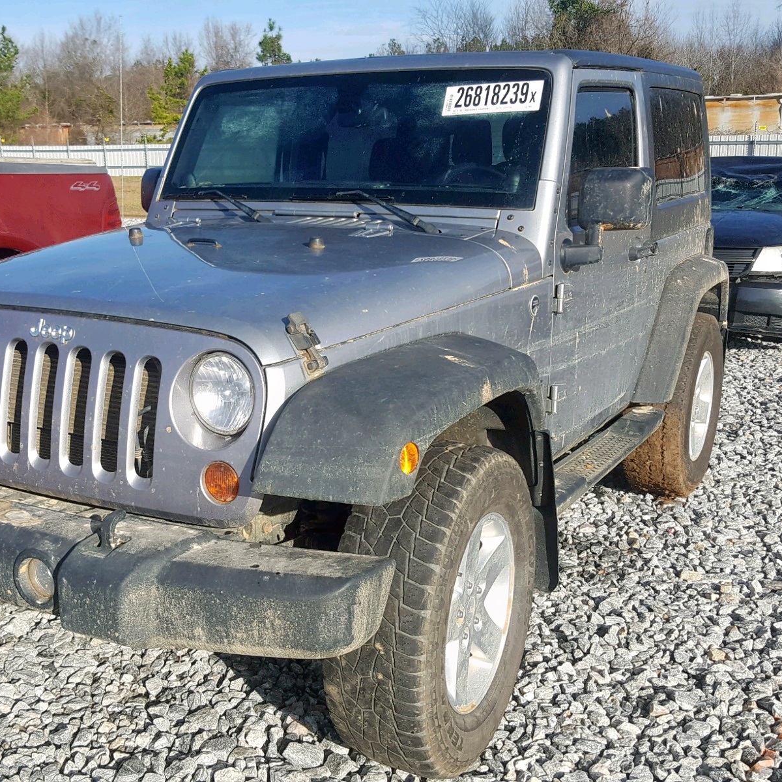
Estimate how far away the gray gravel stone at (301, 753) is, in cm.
289.5
